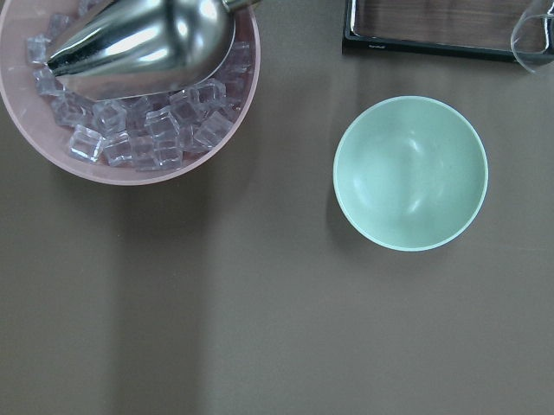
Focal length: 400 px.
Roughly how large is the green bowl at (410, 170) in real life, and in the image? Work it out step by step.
True size ≈ 13.6 cm
Edge pixels: (410, 96), (410, 250)
Size in pixels = 250 - 96 = 154 px
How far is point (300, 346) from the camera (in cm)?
40.1
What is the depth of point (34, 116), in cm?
32.4
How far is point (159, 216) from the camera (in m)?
0.40
